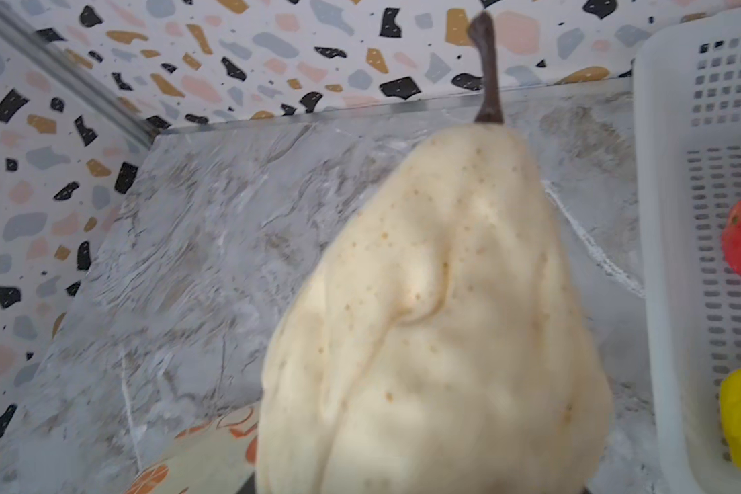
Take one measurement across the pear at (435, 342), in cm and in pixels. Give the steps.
Physical span ≈ 5.5 cm
Edges: (271, 342), (592, 342)
Span in the image = 592 − 271 = 321 px
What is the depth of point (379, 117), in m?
0.616
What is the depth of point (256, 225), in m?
0.609
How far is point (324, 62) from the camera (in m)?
0.610
